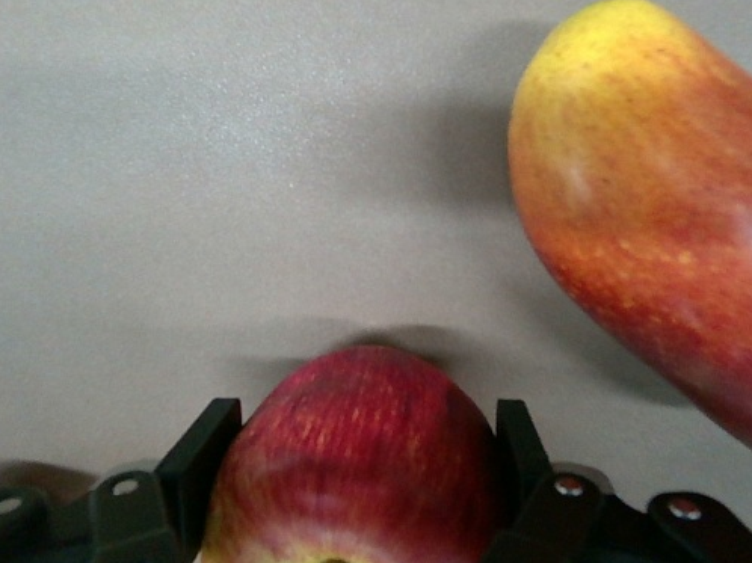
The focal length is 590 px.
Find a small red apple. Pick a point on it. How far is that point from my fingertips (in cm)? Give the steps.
Where the fingertips would meet: pixel (366, 443), depth ≈ 16.4 cm
Small red apple: pixel (354, 459), depth ≈ 11.7 cm
Ahead = object depth - fingertip depth = 11.7 - 16.4 = -4.7 cm
Right of the fingertips ≈ 0.0 cm
Down from the fingertips ≈ -1.5 cm
Distance = √(ahead² + right² + down²) = √((-4.7)² + 0.0² + (-1.5)²) = 4.9 cm
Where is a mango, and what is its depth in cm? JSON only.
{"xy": [701, 245], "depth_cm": 11.0}
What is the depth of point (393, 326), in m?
0.173
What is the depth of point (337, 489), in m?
0.113
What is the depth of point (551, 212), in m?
0.127
